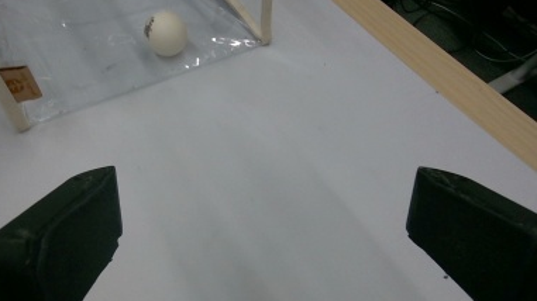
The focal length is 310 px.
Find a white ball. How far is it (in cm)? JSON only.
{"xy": [167, 33], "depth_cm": 29.1}
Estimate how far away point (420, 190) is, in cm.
8.5
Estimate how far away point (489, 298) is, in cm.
6.9
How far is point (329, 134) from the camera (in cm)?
27.4
